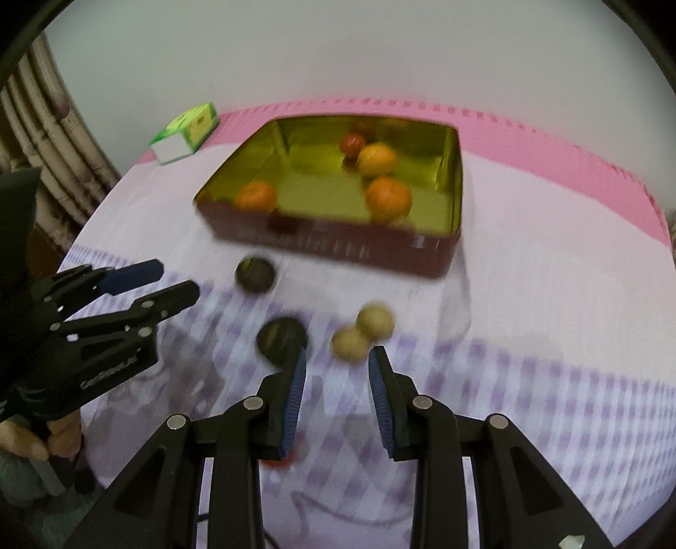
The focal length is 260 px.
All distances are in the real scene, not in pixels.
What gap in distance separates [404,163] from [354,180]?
6.5cm

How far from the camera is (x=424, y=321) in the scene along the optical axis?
6.92 inches

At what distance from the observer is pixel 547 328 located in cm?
15.3

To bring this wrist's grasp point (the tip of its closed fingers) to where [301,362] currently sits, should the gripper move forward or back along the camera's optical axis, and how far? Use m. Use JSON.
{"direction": "back", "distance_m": 0.022}

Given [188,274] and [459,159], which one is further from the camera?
[188,274]

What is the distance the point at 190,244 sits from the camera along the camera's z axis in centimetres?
25.5

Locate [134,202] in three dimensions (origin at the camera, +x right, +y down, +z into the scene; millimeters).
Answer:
(-367, -154, 349)

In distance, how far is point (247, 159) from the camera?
27.1 cm

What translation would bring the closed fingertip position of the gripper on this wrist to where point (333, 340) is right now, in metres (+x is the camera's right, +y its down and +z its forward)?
(-0.003, -0.002, 0.033)

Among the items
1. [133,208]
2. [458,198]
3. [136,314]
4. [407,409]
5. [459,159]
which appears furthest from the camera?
[133,208]

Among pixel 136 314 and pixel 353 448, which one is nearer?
pixel 136 314

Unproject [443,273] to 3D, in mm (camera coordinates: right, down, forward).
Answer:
(81, -10, 184)

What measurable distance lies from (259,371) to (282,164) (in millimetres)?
251

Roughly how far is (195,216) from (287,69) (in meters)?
0.342

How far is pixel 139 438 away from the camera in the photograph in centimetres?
15.2

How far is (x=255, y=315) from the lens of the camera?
198 millimetres

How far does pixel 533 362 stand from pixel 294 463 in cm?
18.1

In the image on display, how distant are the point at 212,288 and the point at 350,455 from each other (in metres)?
0.179

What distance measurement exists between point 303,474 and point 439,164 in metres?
0.322

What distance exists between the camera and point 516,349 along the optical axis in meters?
0.151

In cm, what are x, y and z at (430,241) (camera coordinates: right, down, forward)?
(6.0, -2.8, 15.6)

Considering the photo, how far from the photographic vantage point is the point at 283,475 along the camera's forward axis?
13.5 centimetres

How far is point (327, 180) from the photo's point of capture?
0.268m

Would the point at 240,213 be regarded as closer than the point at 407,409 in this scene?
No

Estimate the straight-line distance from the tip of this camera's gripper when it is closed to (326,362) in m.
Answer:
0.046

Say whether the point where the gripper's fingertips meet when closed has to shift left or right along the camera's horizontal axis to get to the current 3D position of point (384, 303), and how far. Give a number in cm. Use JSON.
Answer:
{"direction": "right", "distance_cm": 3.4}

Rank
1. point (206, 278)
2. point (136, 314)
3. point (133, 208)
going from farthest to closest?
point (133, 208)
point (206, 278)
point (136, 314)
